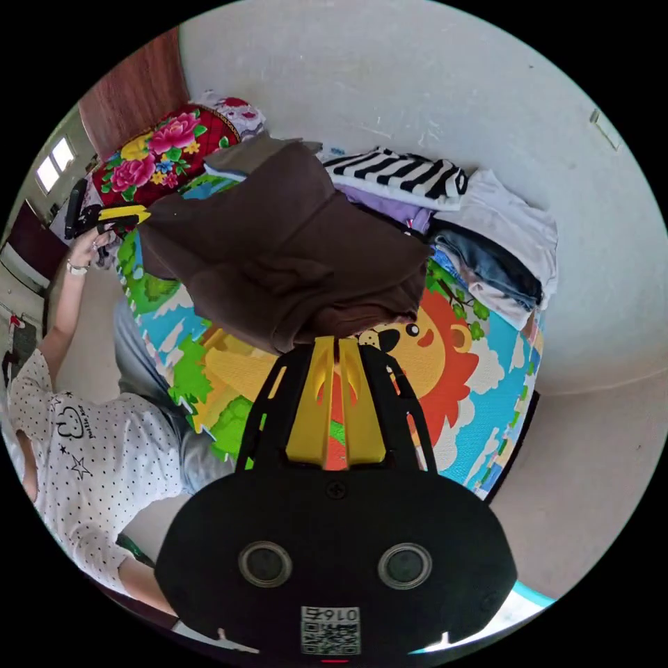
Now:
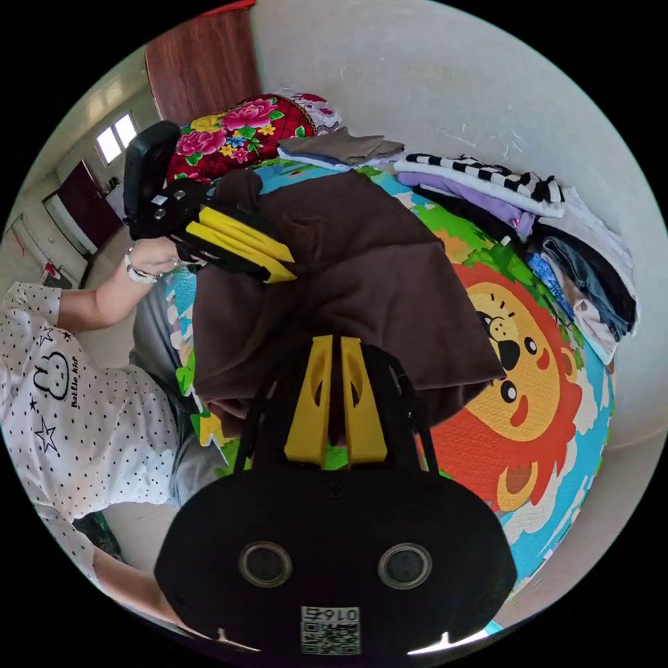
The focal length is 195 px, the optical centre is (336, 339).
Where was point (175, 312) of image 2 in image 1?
[153, 348]
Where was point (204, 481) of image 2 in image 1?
[204, 464]
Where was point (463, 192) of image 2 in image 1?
[362, 198]
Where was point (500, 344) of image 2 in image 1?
[380, 334]
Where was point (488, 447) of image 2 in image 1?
hidden
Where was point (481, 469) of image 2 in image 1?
hidden
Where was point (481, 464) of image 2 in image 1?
hidden
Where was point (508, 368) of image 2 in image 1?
[386, 351]
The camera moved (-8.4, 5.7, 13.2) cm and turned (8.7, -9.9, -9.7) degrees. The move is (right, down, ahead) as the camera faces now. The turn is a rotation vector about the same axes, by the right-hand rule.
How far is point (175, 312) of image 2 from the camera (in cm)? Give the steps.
In image 1: (153, 348)
Lens distortion: too large to triangulate
Estimated depth ≈ 27.4 cm
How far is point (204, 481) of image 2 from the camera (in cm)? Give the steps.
In image 1: (204, 464)
Lens distortion: too large to triangulate
Estimated depth ≈ 28.5 cm
